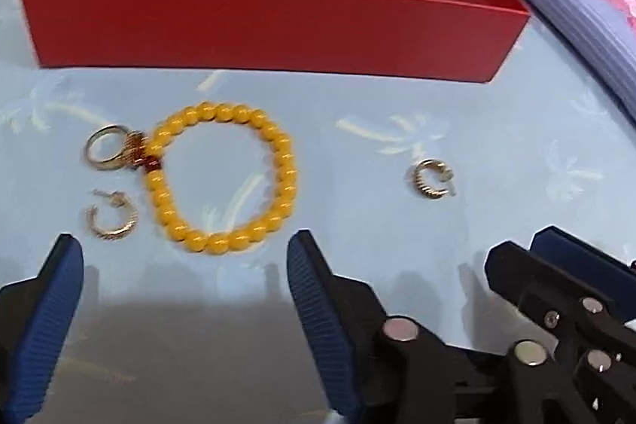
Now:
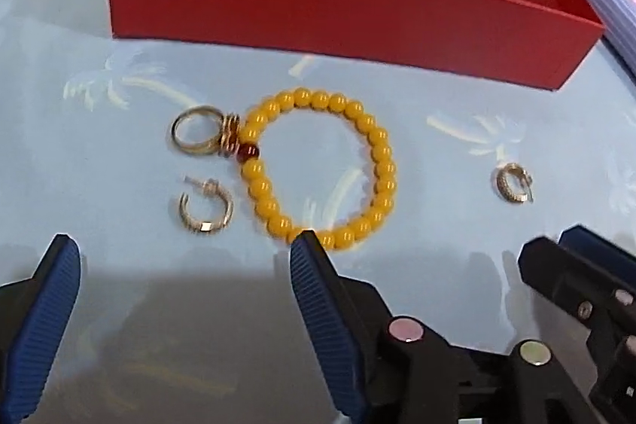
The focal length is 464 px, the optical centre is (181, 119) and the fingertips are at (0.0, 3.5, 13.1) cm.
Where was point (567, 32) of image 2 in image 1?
[495, 24]
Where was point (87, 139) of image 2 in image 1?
[13, 161]
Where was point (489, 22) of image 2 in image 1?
[409, 22]
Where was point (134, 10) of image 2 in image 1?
[56, 43]
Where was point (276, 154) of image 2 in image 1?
[178, 165]
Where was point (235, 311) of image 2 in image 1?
[137, 308]
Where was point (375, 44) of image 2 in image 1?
[288, 54]
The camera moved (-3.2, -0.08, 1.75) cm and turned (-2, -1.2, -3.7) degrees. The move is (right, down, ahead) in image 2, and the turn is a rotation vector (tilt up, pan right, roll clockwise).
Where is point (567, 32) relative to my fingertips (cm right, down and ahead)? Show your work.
In image 1: (495, 24)
Lens distortion: too large to triangulate
Depth by eye ≈ 16.2 cm
Right of the camera ≈ 18.5 cm
Down from the camera ≈ -4.1 cm
From the fingertips = (right, down, depth) - fingertips = (18.5, -4.1, 16.2) - (0.0, 3.5, 13.1) = (18.5, -7.6, 3.1) cm
Is that point where the fingertips would close? no
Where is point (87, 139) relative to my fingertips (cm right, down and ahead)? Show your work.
In image 1: (13, 161)
Lens distortion: too large to triangulate
Depth by eye ≈ 16.6 cm
Right of the camera = (x - centre x) * depth / focal length = (87 - 181) * 16.6 / 464 = -3.4 cm
Down from the camera = (y - centre y) * depth / focal length = (139 - 119) * 16.6 / 464 = 0.7 cm
From the fingertips = (right, down, depth) - fingertips = (-3.4, 0.7, 16.6) - (0.0, 3.5, 13.1) = (-3.4, -2.8, 3.5) cm
Is that point where the fingertips would close? no
